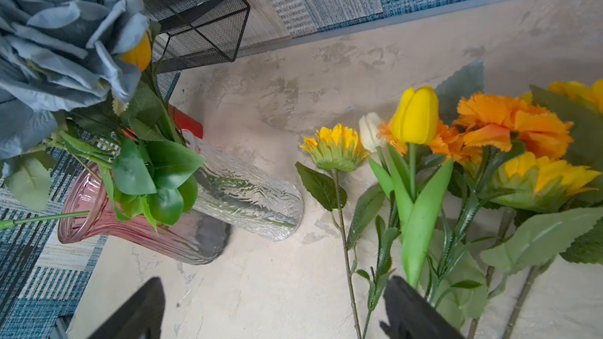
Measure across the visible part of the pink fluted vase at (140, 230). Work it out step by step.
Physical size ≈ 22.1 cm
Edges: (65, 204), (215, 257)
Size in the image = √((215 − 65)² + (257 − 204)²) = 159 px
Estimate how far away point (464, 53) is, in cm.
33.8
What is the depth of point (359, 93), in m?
0.408
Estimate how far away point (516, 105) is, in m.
0.194
